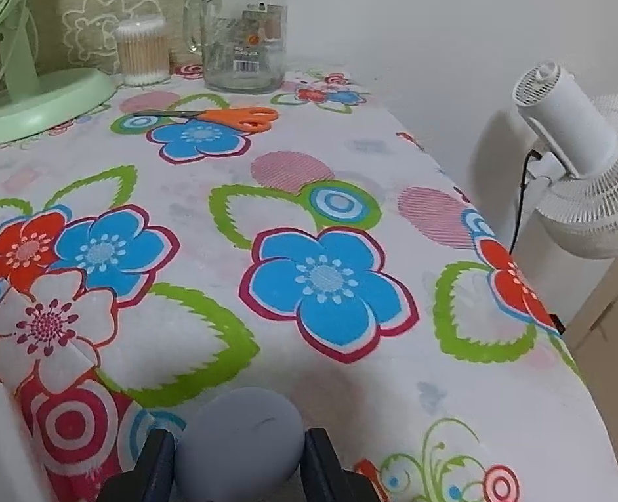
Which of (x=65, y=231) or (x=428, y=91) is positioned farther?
(x=428, y=91)

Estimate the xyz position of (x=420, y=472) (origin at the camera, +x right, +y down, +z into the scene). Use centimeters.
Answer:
(4.2, 7.4, 12.2)

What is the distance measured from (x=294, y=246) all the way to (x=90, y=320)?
0.339ft

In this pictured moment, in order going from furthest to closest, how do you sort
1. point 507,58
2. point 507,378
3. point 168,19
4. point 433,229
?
1. point 507,58
2. point 168,19
3. point 433,229
4. point 507,378

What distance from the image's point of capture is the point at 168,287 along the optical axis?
172mm

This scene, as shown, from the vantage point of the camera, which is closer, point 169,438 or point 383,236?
point 169,438

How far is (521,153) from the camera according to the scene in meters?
0.666

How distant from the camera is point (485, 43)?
521 millimetres

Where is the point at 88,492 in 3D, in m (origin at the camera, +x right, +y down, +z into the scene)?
(-0.070, 0.077, 0.099)

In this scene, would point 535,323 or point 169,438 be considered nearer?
point 169,438

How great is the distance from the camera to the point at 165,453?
93 mm

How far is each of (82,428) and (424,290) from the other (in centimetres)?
16.2

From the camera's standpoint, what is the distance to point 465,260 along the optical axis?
0.215 meters

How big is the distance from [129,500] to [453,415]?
0.399ft

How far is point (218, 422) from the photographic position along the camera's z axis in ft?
0.350

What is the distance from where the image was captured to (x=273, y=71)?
36.9 centimetres

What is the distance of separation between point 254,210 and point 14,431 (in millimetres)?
164

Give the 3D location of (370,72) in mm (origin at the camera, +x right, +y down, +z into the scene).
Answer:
(95, -256, 533)

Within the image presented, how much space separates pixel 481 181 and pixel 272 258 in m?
0.625

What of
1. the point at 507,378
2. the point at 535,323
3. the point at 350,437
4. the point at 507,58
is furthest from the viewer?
the point at 507,58

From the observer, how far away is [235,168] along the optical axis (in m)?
0.256

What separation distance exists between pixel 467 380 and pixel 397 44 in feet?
1.639

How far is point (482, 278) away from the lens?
0.677 ft
